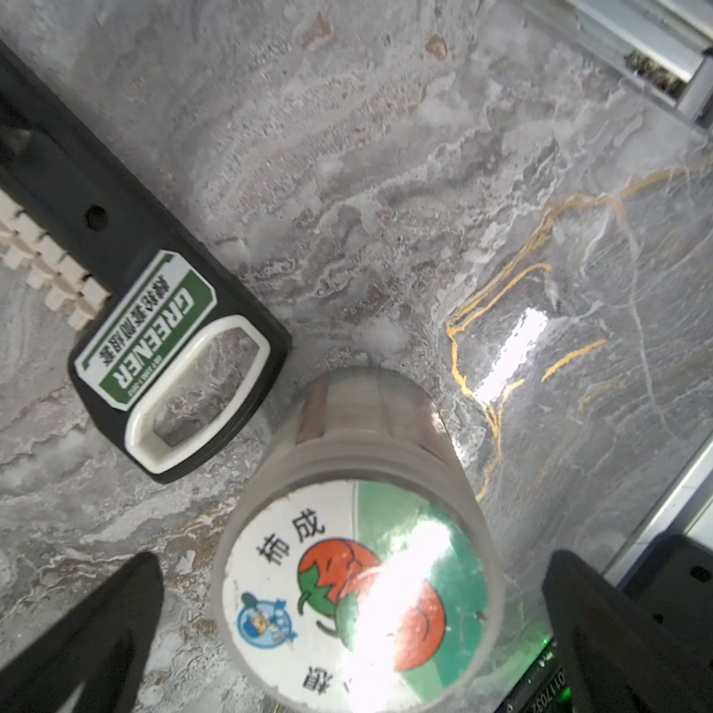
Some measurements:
Report the horizontal and vertical correction that brings the gripper in line with the lid @ (350, 593). Report lengths in cm.

left 0.3, down 2.1

find the forward offset of the lid @ (350, 593) from the fingertips along the tool axis
Report lengths in cm. Just the number.

1.0

